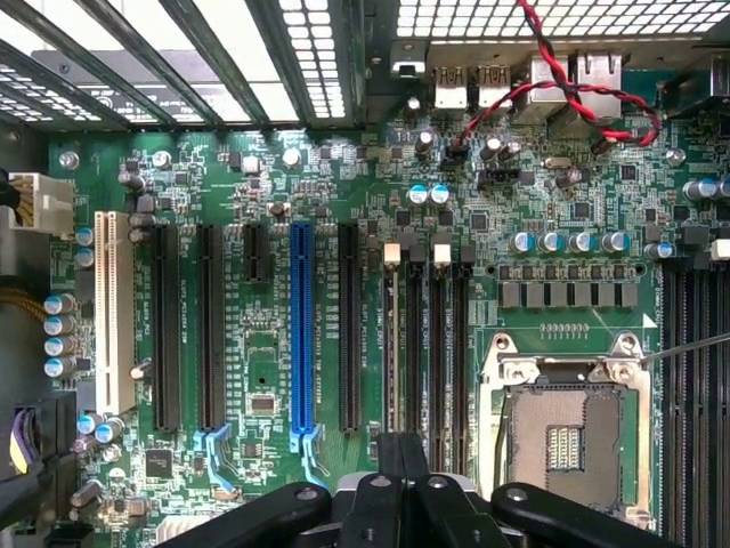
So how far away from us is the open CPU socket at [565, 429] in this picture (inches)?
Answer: 7.8 inches
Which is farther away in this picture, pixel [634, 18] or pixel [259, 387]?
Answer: Pixel [259, 387]
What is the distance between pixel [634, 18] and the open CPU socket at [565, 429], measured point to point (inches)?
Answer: 6.4 inches
